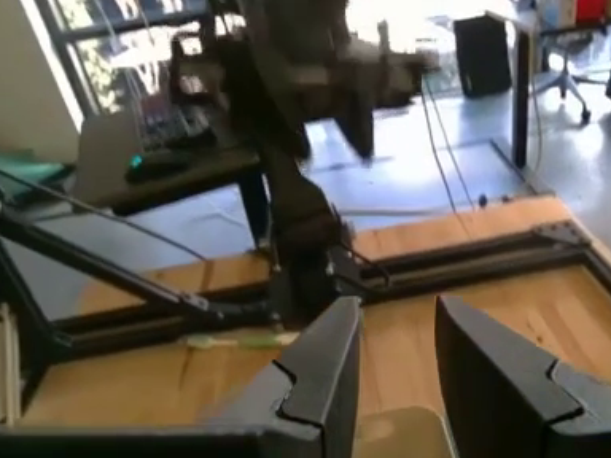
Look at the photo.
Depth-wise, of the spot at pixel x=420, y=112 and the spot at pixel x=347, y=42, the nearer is the spot at pixel x=347, y=42.
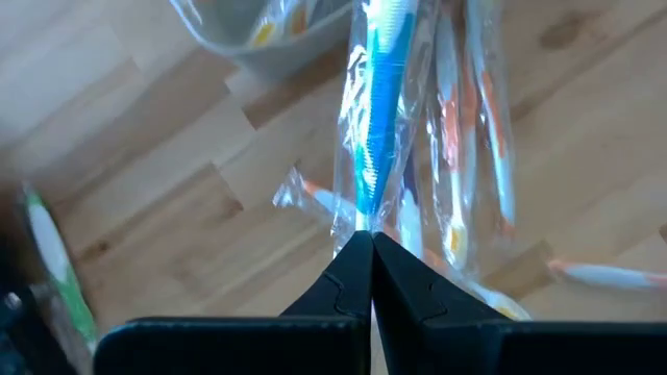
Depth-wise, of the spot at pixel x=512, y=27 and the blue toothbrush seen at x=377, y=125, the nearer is the blue toothbrush seen at x=377, y=125.
